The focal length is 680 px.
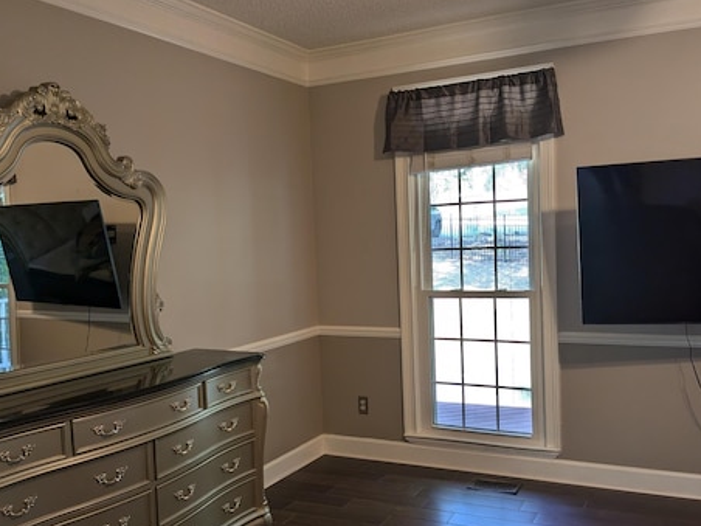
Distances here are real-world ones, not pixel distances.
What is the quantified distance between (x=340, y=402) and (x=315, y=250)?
42.0 inches

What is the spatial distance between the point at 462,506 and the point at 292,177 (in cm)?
230

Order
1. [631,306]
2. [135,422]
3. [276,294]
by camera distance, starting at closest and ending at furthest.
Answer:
[135,422] < [631,306] < [276,294]

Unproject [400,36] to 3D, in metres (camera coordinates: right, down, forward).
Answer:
(0.32, -1.41, 4.27)

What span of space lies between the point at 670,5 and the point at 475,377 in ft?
7.78

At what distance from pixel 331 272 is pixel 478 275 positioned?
1047 mm

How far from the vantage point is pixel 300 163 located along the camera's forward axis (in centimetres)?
459

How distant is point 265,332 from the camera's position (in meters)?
4.20

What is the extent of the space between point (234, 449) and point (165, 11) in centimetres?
220

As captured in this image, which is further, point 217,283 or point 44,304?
point 217,283

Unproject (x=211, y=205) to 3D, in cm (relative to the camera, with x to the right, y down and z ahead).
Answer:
(-77, -32, 379)

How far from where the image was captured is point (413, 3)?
3.70 m

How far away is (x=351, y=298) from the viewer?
4618 millimetres

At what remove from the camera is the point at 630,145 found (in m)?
3.73

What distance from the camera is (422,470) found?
4276 millimetres

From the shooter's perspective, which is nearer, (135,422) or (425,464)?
(135,422)

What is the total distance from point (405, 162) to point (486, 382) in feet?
4.87

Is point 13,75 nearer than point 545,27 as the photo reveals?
Yes

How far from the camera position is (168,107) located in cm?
353

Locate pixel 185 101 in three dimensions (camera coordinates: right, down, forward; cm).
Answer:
(-87, -85, 364)

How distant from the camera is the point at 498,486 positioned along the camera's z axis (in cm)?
393

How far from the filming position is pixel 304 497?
12.8ft

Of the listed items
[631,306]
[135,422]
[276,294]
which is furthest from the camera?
[276,294]
